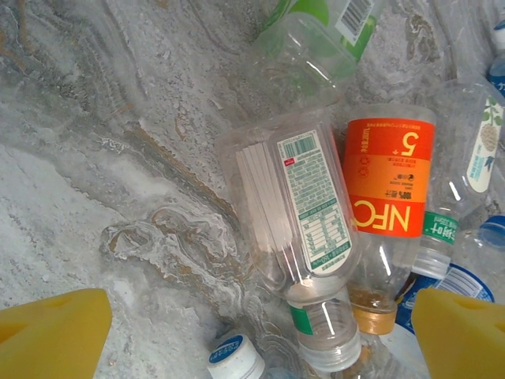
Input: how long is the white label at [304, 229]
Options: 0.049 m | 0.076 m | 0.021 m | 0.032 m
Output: 0.076 m
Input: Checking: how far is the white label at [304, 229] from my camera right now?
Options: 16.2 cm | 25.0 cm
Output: 16.2 cm
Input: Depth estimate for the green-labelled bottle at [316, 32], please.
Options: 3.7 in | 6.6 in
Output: 6.6 in
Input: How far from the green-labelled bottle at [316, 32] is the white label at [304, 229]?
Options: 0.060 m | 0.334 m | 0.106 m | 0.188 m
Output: 0.106 m
